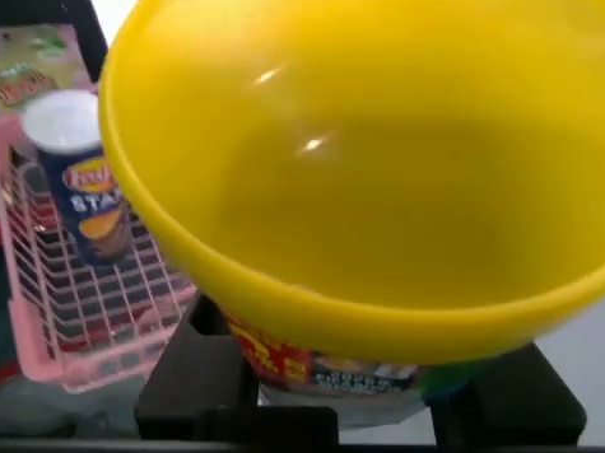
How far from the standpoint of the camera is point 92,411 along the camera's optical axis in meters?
0.89

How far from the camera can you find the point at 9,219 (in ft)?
1.29

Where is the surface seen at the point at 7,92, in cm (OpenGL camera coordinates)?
(-40.2, 18.3, -56.1)

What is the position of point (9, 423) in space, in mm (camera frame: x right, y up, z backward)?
(-616, -415, -867)

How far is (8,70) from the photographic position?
54.7 cm

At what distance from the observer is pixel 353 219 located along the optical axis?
4.34 inches

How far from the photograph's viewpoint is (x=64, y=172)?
347 mm

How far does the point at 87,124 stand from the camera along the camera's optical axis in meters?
0.34

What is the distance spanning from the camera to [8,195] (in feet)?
1.33

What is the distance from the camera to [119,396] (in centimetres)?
91.0

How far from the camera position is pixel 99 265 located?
0.48 metres
